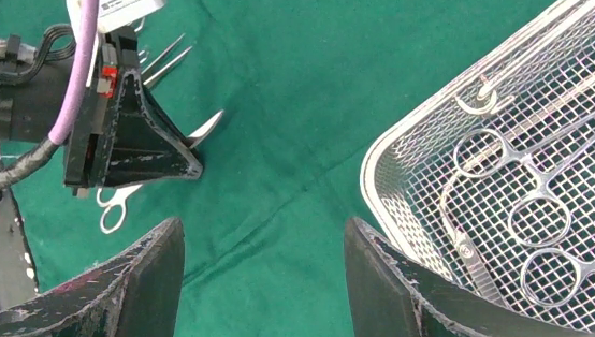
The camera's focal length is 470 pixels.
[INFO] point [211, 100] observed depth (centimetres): 38.2
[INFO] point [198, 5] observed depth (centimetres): 40.9
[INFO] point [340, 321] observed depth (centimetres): 30.0
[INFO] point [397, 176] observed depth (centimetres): 27.5
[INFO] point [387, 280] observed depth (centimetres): 9.5
